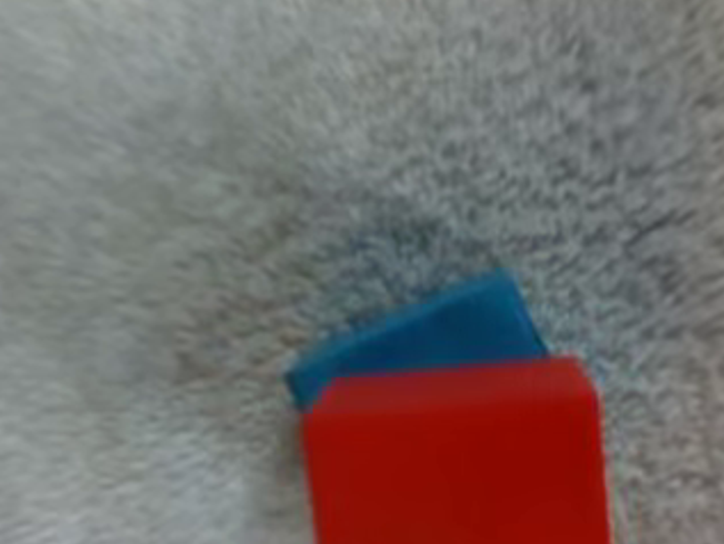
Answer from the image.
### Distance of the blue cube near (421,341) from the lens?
Around 0.20 metres.

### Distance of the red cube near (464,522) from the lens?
Around 0.17 metres.

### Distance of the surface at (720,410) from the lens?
Around 0.24 metres.

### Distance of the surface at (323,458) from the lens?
Around 0.17 metres.

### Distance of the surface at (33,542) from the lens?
Around 0.24 metres.

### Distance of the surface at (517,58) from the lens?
Around 0.23 metres.

